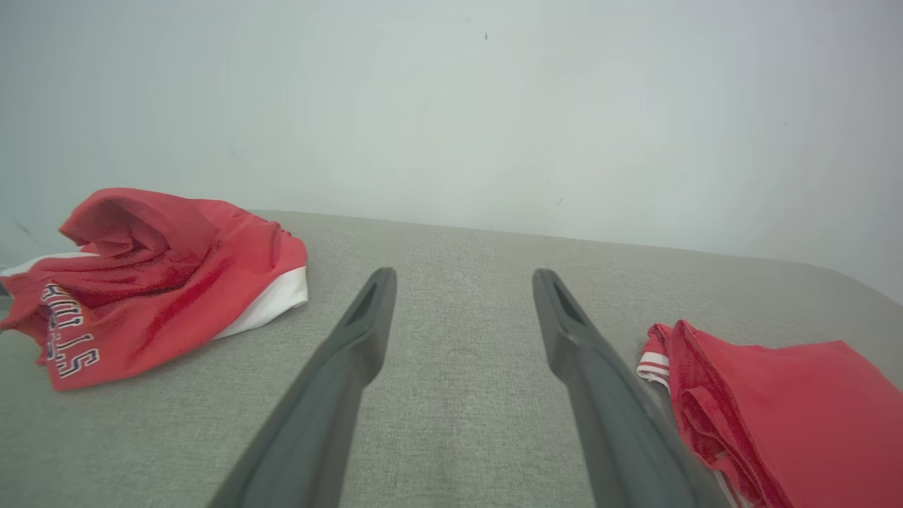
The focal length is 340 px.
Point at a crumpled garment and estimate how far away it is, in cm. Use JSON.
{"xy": [152, 279], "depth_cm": 22.4}
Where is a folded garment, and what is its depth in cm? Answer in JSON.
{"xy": [777, 410], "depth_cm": 19.9}
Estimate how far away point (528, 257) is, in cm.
40.1
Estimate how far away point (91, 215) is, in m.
0.181
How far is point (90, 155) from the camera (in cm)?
57.4
